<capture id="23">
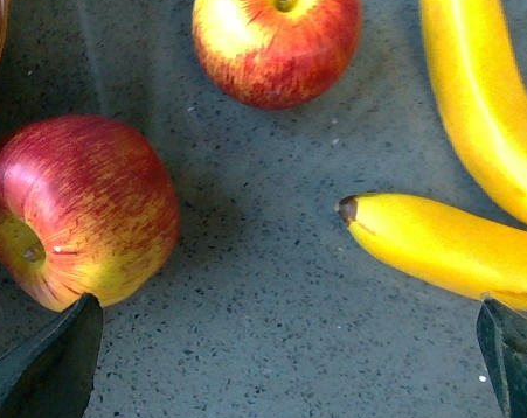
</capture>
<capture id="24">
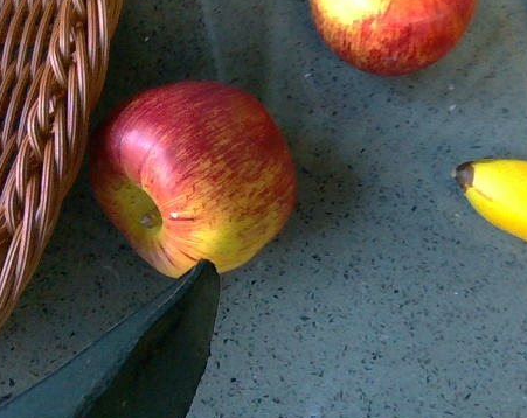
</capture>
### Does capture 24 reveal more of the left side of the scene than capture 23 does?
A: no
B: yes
B

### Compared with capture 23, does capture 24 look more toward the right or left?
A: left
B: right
A

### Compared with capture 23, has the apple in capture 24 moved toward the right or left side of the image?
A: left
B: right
B

